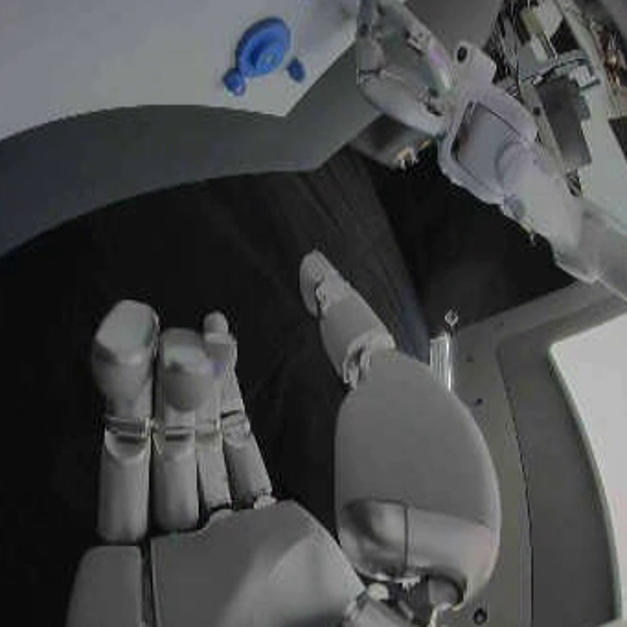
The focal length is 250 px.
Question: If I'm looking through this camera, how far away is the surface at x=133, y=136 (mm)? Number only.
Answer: 193

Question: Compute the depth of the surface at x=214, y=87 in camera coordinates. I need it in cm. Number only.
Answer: 22.0

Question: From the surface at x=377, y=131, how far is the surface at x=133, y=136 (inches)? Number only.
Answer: 64.5

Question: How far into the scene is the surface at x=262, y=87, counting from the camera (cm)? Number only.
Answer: 27.5

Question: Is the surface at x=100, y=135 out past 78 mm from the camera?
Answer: yep

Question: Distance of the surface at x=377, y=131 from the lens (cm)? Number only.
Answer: 148.4

